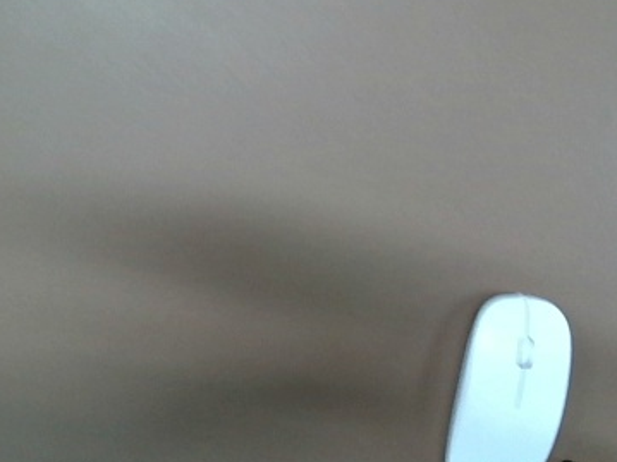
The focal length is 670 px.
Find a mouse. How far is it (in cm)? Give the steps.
Pixel: (518, 361)
Edge pixels: (459, 382), (564, 404)
Apparent span = √((564 - 459)² + (404 - 382)²) = 107 px
Real span ≈ 6.0 cm
Distance = focal length × real span / apparent span = 670 × 6.0 / 107 = 37.6 cm
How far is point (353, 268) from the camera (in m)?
0.349
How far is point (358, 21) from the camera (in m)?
0.323
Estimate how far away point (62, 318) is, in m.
0.330
